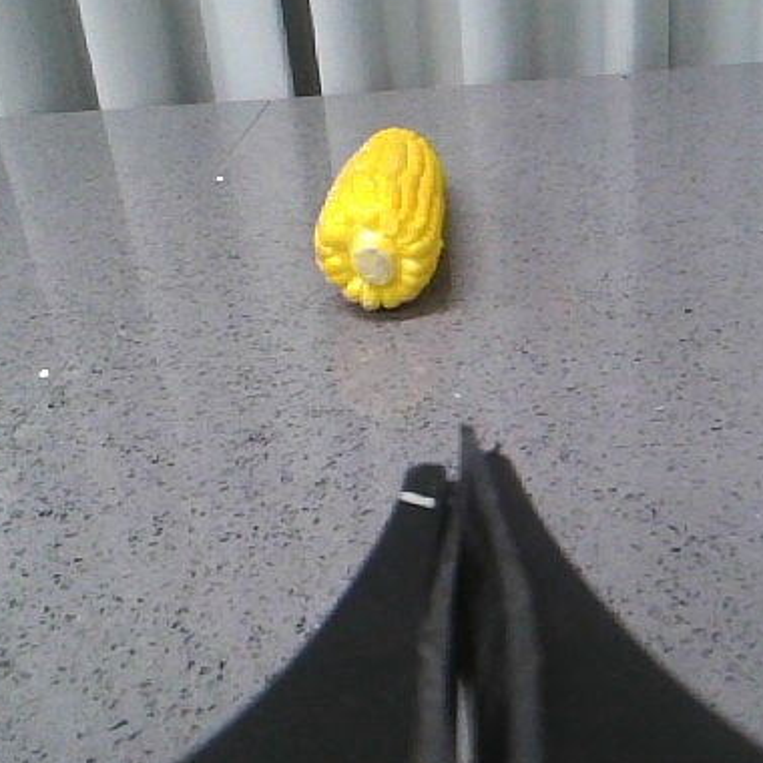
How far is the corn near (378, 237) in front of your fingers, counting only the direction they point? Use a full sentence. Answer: Counting only the direction the gripper points, the corn near (378, 237) is ahead of the jaw tips by 25.8 cm.
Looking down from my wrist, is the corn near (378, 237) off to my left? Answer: Yes
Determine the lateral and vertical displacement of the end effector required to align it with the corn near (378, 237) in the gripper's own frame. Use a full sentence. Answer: In the tool frame, pointing the fingers straight at the corn near (378, 237) calls for a shift of 3.1 cm to the left and 5.1 cm down.
